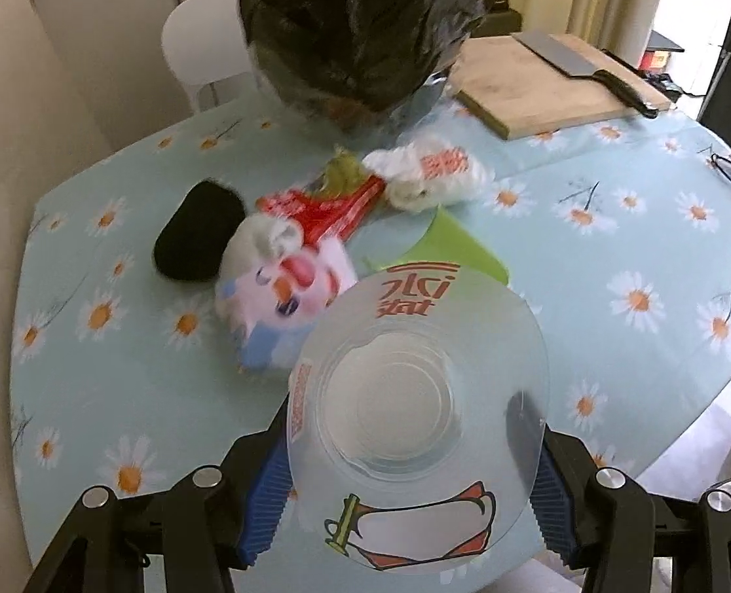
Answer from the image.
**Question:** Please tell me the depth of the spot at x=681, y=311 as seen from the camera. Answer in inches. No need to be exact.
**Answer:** Roughly 11 inches.

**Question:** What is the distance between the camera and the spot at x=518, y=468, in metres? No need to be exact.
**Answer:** The spot at x=518, y=468 sits about 0.08 metres away.

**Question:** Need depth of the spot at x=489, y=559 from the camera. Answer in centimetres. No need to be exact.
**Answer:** Estimated at 20 centimetres.

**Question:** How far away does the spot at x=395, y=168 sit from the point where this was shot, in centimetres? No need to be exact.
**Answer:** Maybe 31 centimetres.

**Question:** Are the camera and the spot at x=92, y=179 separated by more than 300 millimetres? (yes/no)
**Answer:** Yes

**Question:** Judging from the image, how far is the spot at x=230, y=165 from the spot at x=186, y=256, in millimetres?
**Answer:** roughly 164 millimetres

